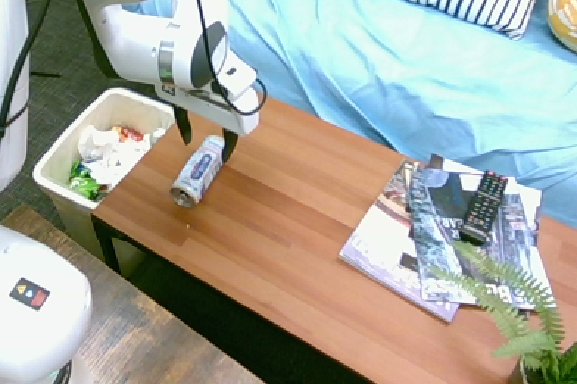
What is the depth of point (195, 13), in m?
0.816
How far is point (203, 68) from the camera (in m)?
0.801
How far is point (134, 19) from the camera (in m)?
0.827
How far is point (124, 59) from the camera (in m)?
0.816
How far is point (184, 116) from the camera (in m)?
1.047
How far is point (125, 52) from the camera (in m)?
0.812
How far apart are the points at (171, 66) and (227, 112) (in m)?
0.182
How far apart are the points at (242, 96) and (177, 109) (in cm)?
16.7
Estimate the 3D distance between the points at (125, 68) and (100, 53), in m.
0.040
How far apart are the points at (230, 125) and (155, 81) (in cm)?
18.4
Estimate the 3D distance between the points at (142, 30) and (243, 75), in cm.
19.1
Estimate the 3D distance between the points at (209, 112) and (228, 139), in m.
0.058
